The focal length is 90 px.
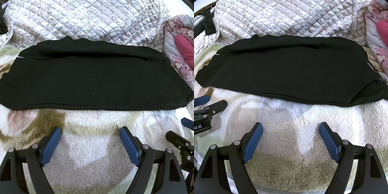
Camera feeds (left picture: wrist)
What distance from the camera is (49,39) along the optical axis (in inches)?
11.81

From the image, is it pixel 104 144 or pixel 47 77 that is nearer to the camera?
pixel 104 144

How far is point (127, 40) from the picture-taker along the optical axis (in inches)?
14.88

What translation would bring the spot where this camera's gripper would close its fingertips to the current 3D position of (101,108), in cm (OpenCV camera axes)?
(1.7, -2.6, 0.0)

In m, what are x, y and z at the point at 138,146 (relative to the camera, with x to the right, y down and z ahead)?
(0.039, 0.044, 0.070)

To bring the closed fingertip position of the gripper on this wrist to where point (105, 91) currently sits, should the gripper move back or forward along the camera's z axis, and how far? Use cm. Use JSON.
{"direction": "forward", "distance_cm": 2.3}

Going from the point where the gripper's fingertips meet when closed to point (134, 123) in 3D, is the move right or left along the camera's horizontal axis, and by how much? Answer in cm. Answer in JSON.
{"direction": "right", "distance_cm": 6.5}

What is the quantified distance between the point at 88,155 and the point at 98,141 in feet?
0.073

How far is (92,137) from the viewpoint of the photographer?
0.106m

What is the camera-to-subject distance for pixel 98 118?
122 mm

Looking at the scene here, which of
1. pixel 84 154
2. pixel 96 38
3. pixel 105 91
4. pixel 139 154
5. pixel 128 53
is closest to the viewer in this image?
pixel 139 154

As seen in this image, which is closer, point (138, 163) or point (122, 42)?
point (138, 163)

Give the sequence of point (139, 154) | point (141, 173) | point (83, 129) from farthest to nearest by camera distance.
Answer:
point (83, 129) > point (139, 154) > point (141, 173)

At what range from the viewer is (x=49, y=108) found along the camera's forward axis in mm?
122

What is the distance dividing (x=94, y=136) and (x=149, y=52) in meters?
0.353

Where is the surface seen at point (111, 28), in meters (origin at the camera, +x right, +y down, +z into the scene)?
(0.069, -0.302, 0.320)

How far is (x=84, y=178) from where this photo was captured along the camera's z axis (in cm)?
7.1

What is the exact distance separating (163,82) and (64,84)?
238mm

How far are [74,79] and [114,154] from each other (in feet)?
0.461

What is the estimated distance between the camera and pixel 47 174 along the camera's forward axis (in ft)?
0.213

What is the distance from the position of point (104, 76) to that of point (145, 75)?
107 millimetres

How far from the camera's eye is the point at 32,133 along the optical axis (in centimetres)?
9.5

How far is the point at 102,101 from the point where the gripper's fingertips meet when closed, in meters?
0.041

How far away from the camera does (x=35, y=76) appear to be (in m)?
0.163

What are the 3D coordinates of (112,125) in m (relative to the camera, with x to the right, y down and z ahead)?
(0.021, 0.038, 0.117)

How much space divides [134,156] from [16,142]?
149 millimetres

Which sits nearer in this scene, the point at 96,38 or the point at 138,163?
the point at 138,163
